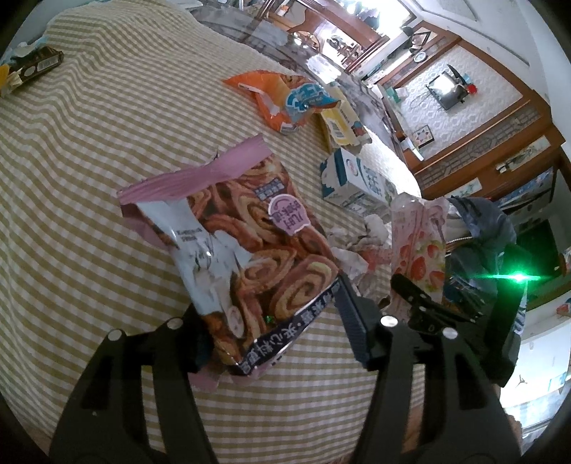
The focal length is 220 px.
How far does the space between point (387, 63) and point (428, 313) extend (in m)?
5.218

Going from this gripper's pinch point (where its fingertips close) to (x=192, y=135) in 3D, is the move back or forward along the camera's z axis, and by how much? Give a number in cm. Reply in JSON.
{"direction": "forward", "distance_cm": 3.6}

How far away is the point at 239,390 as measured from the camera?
4.38 inches

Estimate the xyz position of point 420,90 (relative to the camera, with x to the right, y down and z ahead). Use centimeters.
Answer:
(223.3, -218.3, 259.5)

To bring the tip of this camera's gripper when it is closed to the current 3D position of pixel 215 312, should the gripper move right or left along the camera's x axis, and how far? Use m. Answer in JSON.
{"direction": "left", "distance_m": 0.026}

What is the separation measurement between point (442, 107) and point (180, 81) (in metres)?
3.451

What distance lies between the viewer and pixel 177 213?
0.082 metres

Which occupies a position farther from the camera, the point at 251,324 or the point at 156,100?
the point at 156,100

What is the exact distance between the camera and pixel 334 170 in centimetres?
21.9

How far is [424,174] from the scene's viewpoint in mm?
2284

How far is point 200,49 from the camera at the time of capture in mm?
221

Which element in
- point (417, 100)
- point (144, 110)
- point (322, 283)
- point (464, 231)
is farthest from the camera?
point (417, 100)

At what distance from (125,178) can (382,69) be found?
5169mm

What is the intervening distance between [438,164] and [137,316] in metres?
2.919

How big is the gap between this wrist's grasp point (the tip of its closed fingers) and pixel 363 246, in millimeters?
77

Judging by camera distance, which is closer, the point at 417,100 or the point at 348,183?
the point at 348,183

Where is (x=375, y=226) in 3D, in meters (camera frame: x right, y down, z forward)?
(0.078, 0.002, 0.177)

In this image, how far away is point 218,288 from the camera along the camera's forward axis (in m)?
0.080

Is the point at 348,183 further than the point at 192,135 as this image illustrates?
Yes

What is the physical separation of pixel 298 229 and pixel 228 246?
0.119 feet

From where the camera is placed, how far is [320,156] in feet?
0.842

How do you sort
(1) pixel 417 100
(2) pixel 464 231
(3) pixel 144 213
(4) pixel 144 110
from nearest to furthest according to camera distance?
(3) pixel 144 213
(4) pixel 144 110
(2) pixel 464 231
(1) pixel 417 100

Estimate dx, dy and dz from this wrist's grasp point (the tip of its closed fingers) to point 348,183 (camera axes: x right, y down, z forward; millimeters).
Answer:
(62, -73, 72)

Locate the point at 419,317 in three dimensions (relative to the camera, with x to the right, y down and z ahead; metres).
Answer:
(0.110, 0.076, 0.142)

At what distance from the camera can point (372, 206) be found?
0.230 meters

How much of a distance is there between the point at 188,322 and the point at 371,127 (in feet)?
1.635

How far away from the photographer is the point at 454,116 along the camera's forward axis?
2.003m
